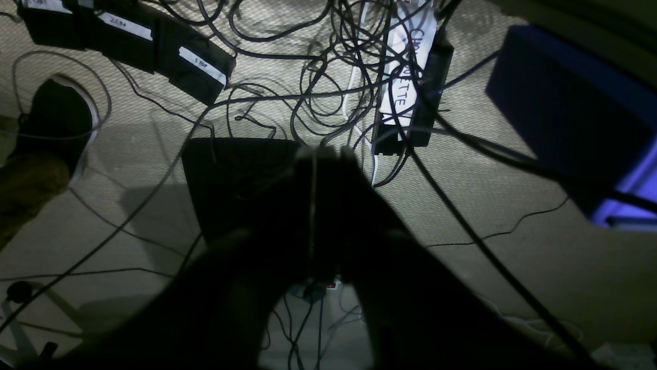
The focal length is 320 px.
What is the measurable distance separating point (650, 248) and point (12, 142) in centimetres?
169.9

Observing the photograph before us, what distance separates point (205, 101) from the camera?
661 millimetres

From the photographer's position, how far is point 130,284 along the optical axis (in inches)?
42.83

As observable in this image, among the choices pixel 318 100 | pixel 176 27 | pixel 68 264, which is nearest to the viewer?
pixel 176 27

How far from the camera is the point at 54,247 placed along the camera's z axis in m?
0.99

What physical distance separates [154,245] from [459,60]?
93.3cm

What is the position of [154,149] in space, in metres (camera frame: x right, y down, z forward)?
(-0.408, -0.083, 0.758)

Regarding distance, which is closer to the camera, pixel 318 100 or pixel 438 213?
pixel 318 100

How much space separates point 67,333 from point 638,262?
2.11 metres

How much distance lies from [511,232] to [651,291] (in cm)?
57.4

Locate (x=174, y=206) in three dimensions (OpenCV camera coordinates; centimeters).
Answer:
(-40.5, 5.7, 84.8)

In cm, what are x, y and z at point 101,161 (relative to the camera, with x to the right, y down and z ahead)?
(-55.8, -5.7, 78.8)

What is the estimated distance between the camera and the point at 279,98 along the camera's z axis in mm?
679

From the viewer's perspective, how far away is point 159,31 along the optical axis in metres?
0.58

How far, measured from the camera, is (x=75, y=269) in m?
1.07

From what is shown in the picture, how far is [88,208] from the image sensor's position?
87.9cm

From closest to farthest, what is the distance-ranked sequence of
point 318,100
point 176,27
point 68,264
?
point 176,27 → point 318,100 → point 68,264

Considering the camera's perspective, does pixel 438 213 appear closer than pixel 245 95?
No

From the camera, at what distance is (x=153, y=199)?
0.84 meters

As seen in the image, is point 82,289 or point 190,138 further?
point 82,289

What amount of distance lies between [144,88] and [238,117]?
19.8cm

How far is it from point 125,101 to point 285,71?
1.165ft

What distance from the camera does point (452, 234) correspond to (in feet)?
3.07
